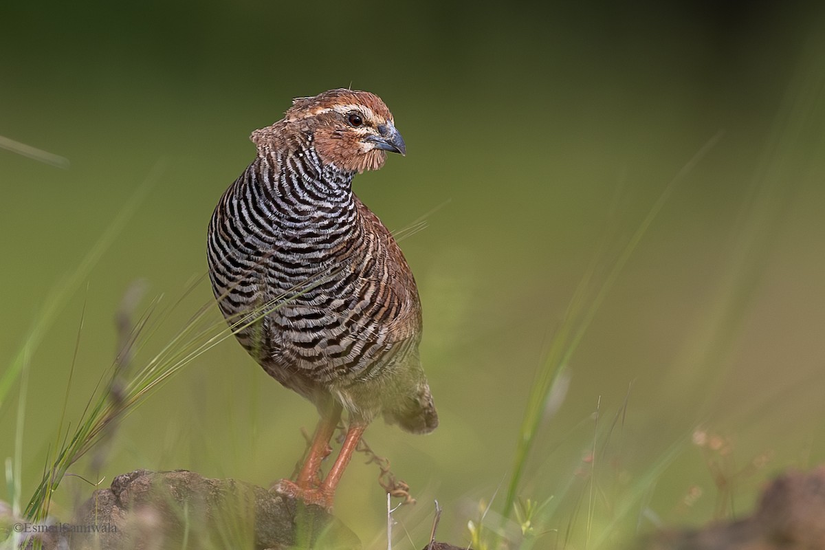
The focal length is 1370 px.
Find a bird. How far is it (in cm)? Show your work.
Pixel: (322, 280)
Edge pixels: (296, 98), (329, 507)
Apparent span = √((329 − 296)² + (507 − 98)²) = 410 px
True span ≈ 13.8 cm
Depth = focal length × true span ÷ apparent span = 1370 × 13.8 ÷ 410 = 46.1 cm
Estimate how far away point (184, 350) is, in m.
0.362
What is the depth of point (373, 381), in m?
0.490
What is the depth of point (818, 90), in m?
0.362
